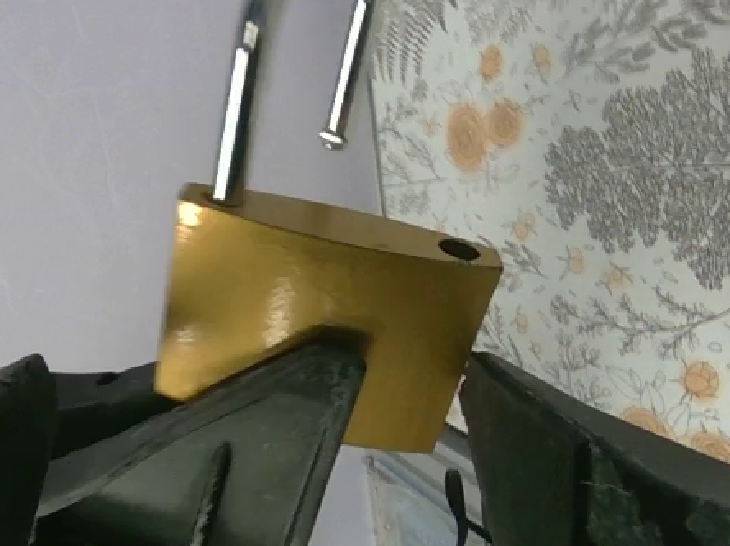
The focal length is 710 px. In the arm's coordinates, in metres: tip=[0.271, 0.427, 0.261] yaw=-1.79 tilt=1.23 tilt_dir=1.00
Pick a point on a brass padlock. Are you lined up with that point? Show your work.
Brass padlock: pixel (292, 268)
Going straight down, the gripper lands at: (258, 370)
Offset right in the picture ≈ -0.002 m
Offset up in the picture ≈ 0.022 m
Picture right, in the arm's axes = (cos(yaw), sin(yaw)) = (cos(-1.79), sin(-1.79)) = (-0.217, -0.976)
Picture up, in the arm's axes = (-sin(yaw), cos(yaw)) = (0.976, -0.217)
Move = offset right × picture right + offset up × picture up = -0.002 × (-0.217, -0.976) + 0.022 × (0.976, -0.217) = (0.022, -0.003) m
New position = tip + move = (0.271, 0.427) + (0.022, -0.003) = (0.293, 0.424) m
Distance to move = √(0.022² + (-0.003)²) = 0.022 m
Lined up (within 0.02 m)? 0.022 ≥ 0.02, so no
